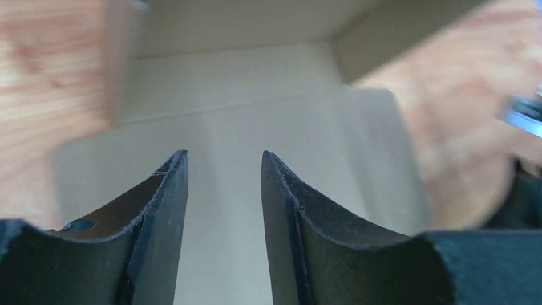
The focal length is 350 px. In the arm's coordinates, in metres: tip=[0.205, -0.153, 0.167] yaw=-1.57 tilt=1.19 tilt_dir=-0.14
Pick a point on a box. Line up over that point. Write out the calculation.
Box: pixel (236, 82)
Spot straight below the gripper: (162, 184)
Gap right in the picture ≈ 0.068 m
Gap up in the picture ≈ 0.102 m
Picture right, in the arm's axes = (cos(yaw), sin(yaw)) = (cos(-1.57), sin(-1.57)) = (0.001, -1.000)
Picture up, in the arm's axes = (-sin(yaw), cos(yaw)) = (1.000, 0.001)
Move = gap right × picture right + gap up × picture up = 0.068 × (0.001, -1.000) + 0.102 × (1.000, 0.001) = (0.102, -0.068) m
New position = tip + move = (0.205, -0.153) + (0.102, -0.068) = (0.307, -0.221) m
Distance to move = √(0.102² + (-0.068)²) = 0.123 m
Already lined up (within 0.02 m)? 0.123 ≥ 0.02, so no
